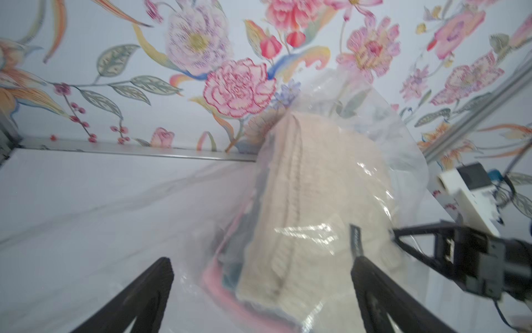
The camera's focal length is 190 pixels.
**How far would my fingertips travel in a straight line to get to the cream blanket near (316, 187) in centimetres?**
16.8

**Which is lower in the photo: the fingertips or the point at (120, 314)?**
the point at (120, 314)

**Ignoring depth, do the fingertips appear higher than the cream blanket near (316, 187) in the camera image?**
no

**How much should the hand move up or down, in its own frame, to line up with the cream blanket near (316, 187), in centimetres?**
5.1 down

